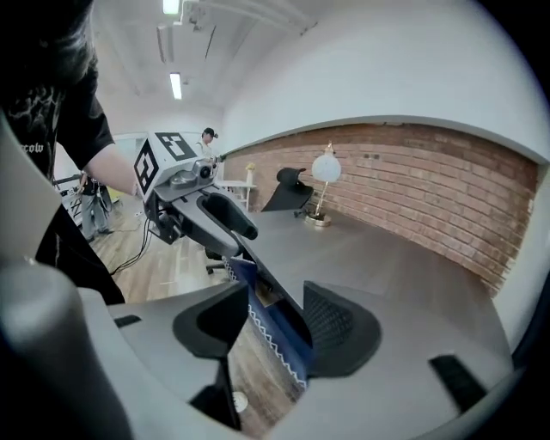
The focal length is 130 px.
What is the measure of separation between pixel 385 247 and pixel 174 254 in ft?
6.212

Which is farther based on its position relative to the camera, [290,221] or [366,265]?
[290,221]

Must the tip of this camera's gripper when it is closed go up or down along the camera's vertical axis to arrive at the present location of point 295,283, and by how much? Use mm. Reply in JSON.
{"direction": "down", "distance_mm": 94}

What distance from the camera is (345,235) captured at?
53.6 centimetres

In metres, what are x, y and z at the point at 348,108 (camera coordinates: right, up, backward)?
(0.476, 0.704, -0.615)

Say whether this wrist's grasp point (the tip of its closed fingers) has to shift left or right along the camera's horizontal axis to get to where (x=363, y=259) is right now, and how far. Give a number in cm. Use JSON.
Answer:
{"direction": "right", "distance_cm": 30.6}

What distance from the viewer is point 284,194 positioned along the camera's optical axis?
3.732 feet

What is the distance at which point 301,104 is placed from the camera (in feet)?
3.037

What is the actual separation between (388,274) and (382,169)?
0.664 metres

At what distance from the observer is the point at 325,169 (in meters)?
0.503

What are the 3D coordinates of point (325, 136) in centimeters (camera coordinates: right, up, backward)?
(42.8, 69.0, -94.5)

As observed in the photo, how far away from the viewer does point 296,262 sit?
0.341 meters

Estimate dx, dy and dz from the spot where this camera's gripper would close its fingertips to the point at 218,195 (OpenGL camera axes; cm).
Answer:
(-8.1, 8.8, -8.6)

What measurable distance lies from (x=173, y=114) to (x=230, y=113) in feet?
6.166

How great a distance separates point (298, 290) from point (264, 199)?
1.736 m

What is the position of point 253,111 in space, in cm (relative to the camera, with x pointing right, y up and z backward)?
(-34.5, 171.0, -171.1)

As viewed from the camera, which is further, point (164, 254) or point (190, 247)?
point (190, 247)

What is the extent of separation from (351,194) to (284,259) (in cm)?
77.4

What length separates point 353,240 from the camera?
1.638 feet

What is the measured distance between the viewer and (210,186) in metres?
0.198

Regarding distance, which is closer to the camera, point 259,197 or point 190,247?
point 190,247

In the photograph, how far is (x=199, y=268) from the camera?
3.887 feet

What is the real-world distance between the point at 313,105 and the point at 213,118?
410.8 cm

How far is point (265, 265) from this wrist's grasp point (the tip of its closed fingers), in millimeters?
222

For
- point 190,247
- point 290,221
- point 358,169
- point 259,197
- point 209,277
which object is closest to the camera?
point 290,221

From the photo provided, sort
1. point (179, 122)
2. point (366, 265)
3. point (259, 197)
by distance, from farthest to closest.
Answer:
point (179, 122) > point (259, 197) > point (366, 265)

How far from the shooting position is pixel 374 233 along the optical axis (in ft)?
1.937
